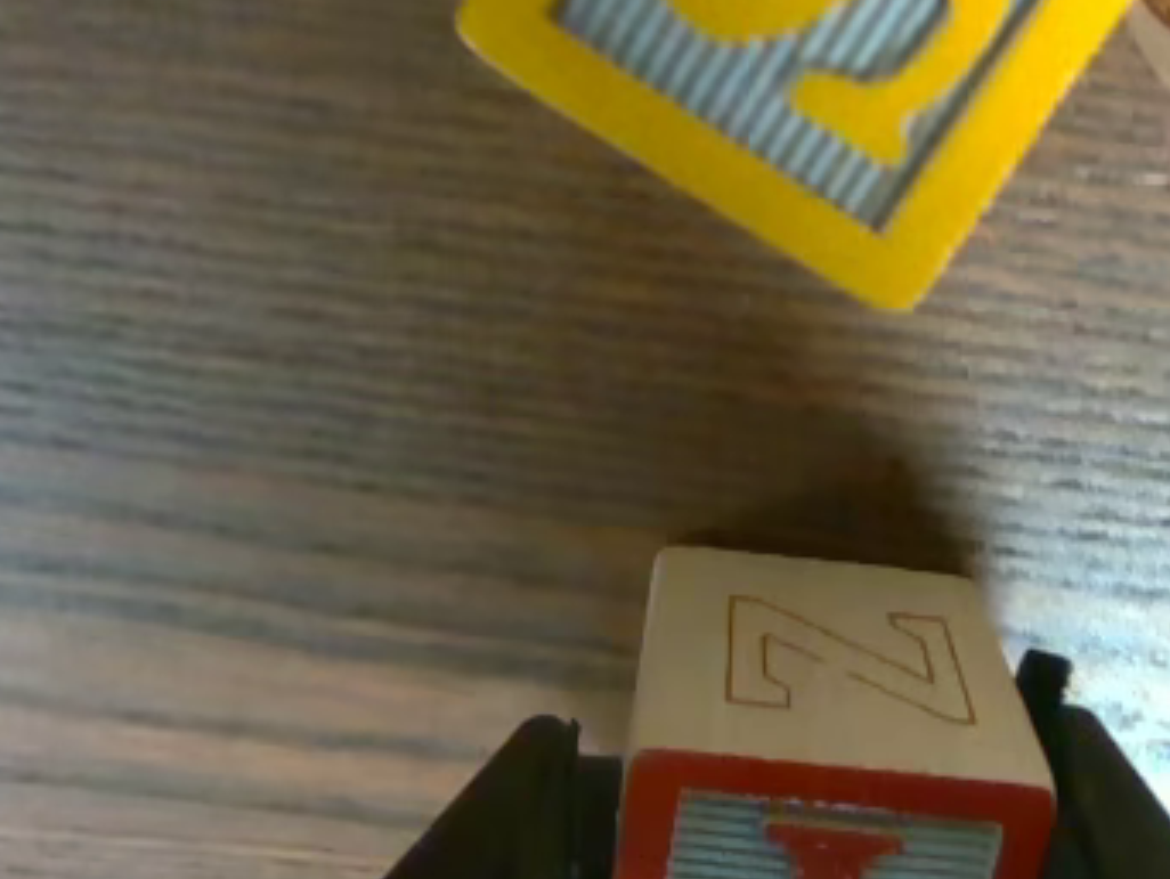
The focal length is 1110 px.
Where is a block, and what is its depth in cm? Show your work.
Pixel: (836, 802)
Edges: (628, 767), (1050, 810)
Size in the image = √((1050 - 628)² + (810 - 767)²) = 424 px
True size ≈ 2.8 cm
Depth = focal length × true size / size in the image = 1110 × 2.8 / 424 = 7.3 cm
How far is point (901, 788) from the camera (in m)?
0.07
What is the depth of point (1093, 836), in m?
0.07
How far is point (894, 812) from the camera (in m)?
0.07
